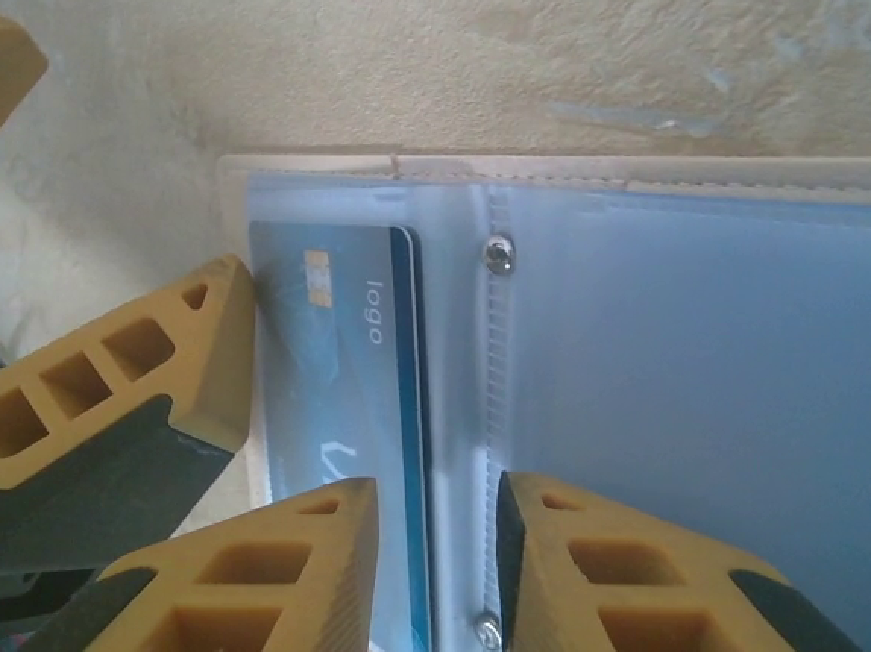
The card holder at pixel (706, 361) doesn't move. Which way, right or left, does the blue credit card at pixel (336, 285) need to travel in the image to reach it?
right
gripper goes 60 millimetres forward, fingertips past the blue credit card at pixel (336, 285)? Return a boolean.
true
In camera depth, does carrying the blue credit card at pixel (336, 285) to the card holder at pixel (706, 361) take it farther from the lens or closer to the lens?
closer
